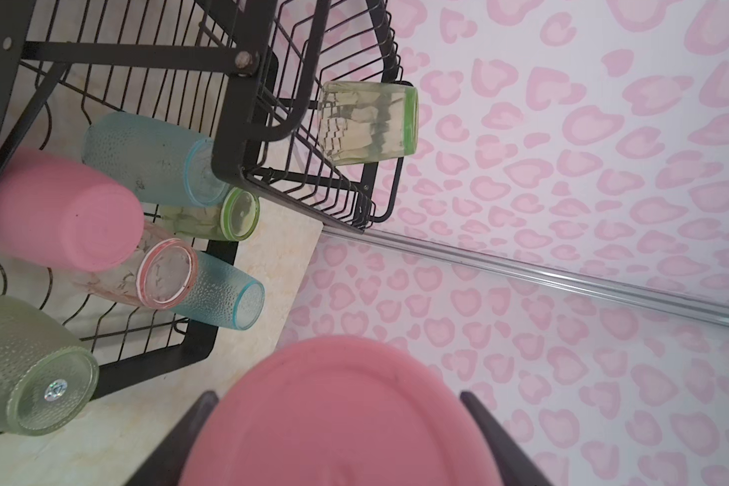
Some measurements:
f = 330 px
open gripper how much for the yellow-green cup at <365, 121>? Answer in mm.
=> approx. 97 millimetres
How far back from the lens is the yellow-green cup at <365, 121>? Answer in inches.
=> approx. 12.8 inches
